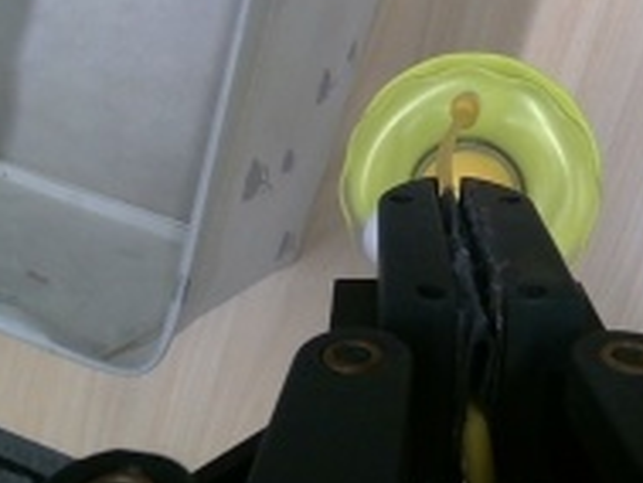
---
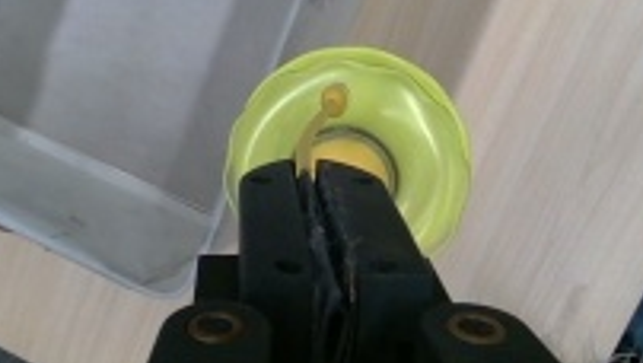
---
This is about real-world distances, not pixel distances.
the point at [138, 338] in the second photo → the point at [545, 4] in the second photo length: 39.0 centimeters.
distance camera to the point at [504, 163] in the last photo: 49.8 centimeters.
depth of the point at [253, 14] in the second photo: 50.4 centimeters.
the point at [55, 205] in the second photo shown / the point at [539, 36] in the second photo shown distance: 33.7 centimeters.
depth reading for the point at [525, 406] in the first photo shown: 8.5 centimeters.
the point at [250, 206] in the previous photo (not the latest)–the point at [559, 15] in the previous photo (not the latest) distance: 21.3 centimeters.
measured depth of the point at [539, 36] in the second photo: 48.8 centimeters.
